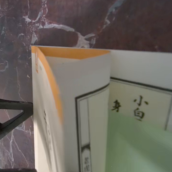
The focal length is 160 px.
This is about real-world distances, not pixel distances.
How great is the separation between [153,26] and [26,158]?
24.4 centimetres

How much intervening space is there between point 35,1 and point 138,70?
0.418 feet

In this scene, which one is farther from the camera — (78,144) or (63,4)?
(63,4)

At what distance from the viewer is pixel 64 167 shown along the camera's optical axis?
0.09 meters

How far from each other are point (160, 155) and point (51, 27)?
12.9cm

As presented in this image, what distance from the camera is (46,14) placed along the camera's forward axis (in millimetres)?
164

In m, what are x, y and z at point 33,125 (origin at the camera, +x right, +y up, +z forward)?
(-0.074, -0.053, 0.221)

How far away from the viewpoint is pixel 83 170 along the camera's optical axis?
0.333 ft

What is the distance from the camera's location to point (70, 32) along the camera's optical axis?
0.486ft

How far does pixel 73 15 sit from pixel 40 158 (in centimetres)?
15.1

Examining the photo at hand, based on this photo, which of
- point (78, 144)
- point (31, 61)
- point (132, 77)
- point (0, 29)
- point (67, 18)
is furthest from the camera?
point (0, 29)

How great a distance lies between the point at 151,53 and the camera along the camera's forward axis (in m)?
0.11

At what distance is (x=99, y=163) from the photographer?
0.11 m

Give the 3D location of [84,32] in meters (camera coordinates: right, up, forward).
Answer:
(-0.003, 0.040, 0.139)

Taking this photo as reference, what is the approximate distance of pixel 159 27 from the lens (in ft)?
0.35

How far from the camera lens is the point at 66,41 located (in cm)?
15.3
